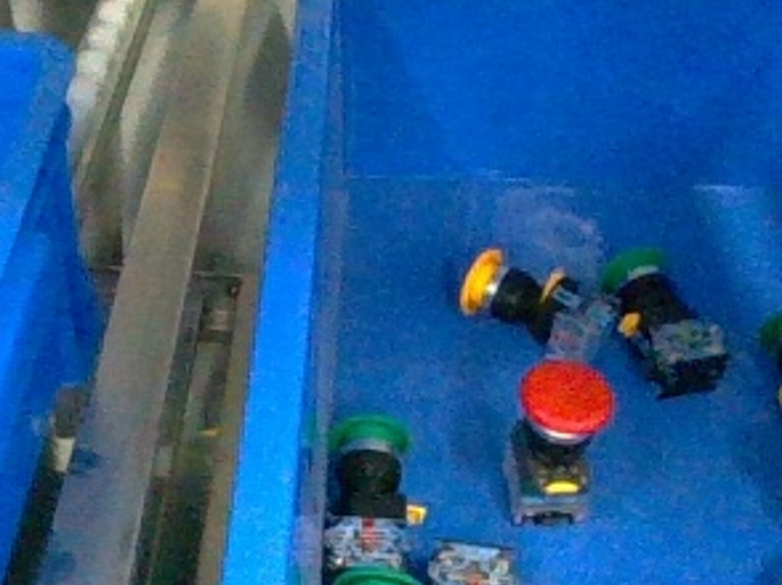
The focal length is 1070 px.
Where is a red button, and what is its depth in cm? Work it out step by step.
Pixel: (565, 394)
Opposite edges: (520, 400), (613, 400)
Apparent size = 613 - 520 = 93 px
True size ~ 4.2 cm
Depth = focal length * true size / apparent size = 1070 * 4.2 / 93 = 48.3 cm
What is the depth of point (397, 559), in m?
0.44
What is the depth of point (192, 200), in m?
0.57
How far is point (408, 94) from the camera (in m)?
0.66
